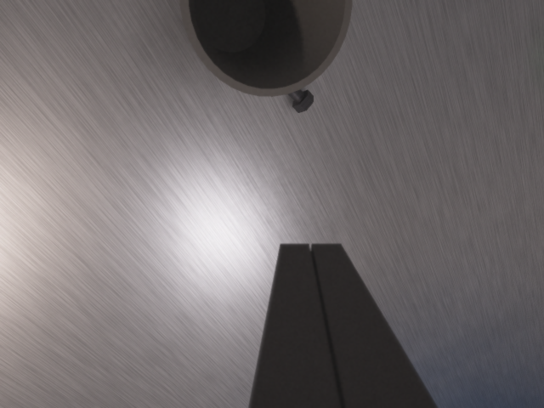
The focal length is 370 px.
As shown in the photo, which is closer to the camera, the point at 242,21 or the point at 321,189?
the point at 242,21

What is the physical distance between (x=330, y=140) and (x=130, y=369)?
23.4 centimetres

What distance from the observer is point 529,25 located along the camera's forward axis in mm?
267

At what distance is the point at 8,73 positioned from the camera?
193 millimetres

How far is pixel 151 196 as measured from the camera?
24.1 centimetres

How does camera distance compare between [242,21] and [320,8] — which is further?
[242,21]

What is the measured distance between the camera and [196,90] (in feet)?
0.729

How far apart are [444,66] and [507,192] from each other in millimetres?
140

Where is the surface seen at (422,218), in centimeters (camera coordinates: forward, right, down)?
(31.4, 12.7, 1.2)

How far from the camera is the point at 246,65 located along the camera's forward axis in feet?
0.611

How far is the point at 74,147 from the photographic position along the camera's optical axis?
0.216 meters

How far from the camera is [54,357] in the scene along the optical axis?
270 millimetres

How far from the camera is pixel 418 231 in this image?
1.045ft

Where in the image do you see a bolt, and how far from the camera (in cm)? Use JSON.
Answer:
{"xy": [302, 100], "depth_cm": 23.1}

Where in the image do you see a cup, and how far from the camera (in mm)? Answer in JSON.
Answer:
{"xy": [266, 41], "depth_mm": 205}

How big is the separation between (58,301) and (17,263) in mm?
37

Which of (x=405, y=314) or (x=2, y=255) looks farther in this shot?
(x=405, y=314)

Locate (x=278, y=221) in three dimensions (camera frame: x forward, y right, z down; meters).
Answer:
(0.275, 0.005, 0.013)

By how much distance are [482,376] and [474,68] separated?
0.365m
